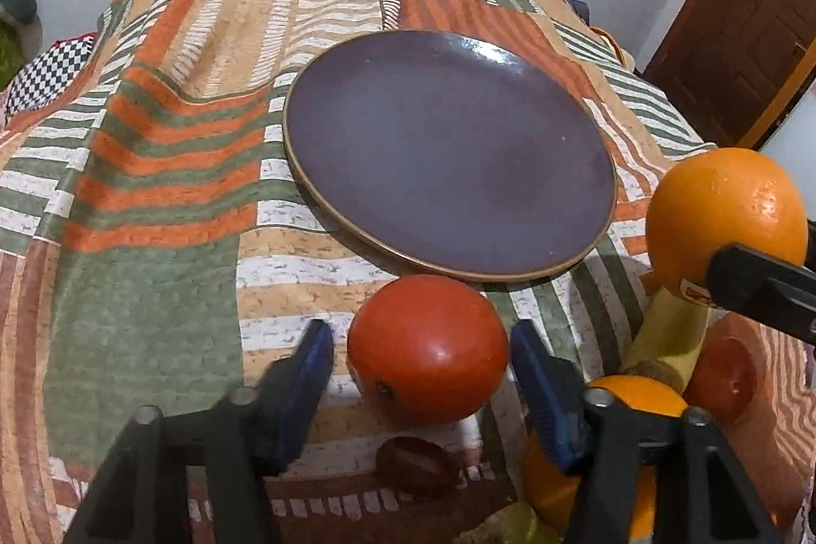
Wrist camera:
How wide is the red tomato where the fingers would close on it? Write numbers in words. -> Forty-eight millimetres.
